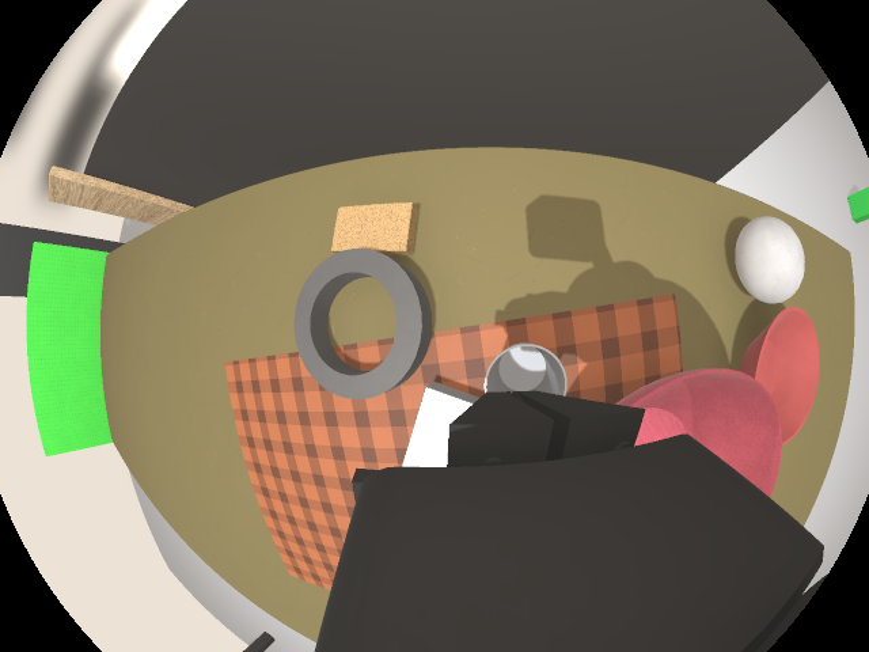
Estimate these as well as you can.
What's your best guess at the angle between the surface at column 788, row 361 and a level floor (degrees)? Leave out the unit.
60
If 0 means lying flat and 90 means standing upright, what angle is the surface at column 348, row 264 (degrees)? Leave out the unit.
1
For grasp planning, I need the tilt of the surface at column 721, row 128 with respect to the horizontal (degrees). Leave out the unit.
90
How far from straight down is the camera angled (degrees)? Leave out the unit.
16
